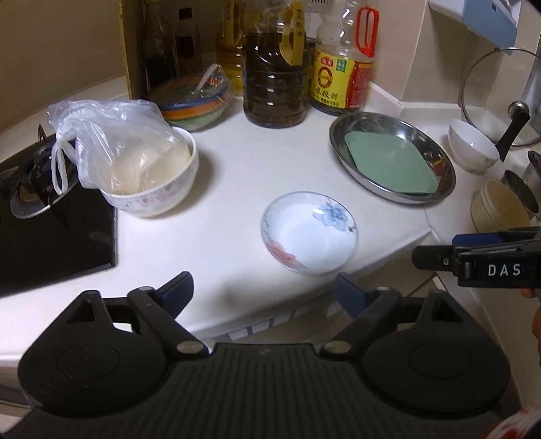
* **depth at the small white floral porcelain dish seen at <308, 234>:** 27.7 cm
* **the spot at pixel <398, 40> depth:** 33.6 cm
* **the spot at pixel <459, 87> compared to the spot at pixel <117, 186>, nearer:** the spot at pixel <117, 186>
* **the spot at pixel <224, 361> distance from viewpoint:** 5.4 cm
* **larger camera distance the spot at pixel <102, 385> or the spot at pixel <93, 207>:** the spot at pixel <93, 207>
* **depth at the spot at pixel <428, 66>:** 34.5 cm
